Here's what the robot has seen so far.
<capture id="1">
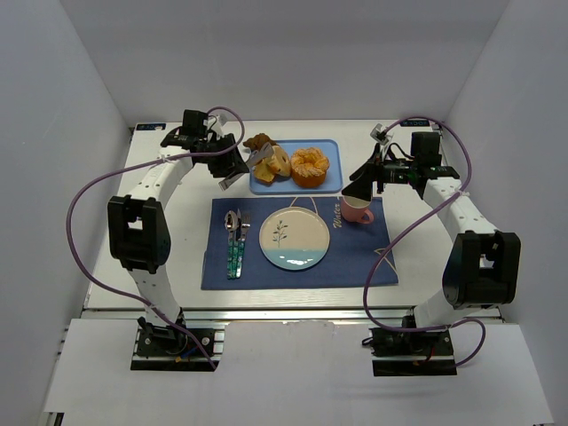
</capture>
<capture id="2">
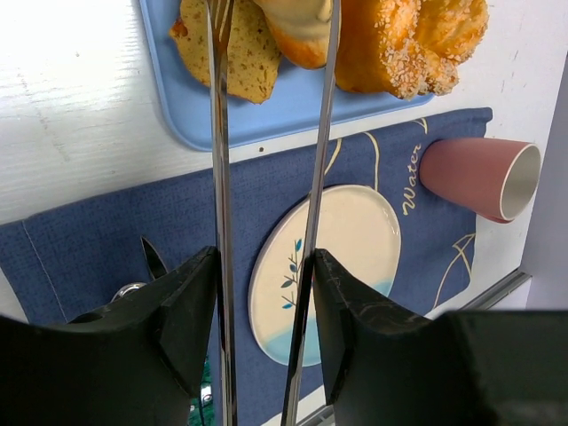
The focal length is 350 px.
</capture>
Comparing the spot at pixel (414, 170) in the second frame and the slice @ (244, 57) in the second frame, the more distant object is the spot at pixel (414, 170) in the second frame.
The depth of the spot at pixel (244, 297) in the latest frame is 324 millimeters.
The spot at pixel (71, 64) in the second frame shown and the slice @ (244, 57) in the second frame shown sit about 105 millimeters from each other.
